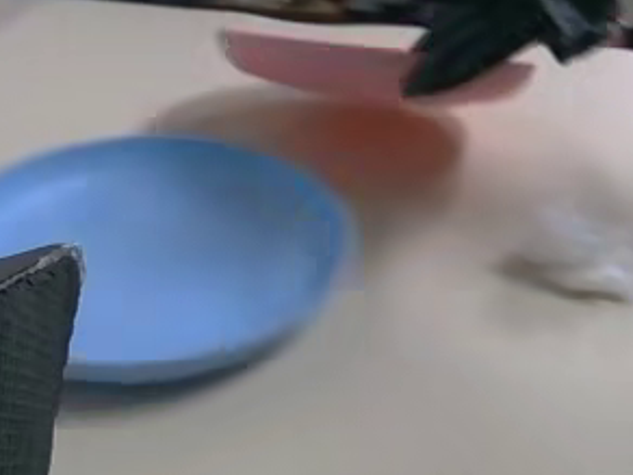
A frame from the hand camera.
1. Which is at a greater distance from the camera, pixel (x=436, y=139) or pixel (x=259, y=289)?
Pixel (x=436, y=139).
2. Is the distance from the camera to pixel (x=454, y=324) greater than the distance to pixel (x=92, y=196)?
no
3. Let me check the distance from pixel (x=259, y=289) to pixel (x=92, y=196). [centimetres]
12 centimetres or so.
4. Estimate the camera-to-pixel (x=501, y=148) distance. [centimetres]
Depth: 51 centimetres.
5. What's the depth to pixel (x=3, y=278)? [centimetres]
Somewhere near 8 centimetres.
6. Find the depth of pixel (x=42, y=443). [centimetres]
About 9 centimetres.
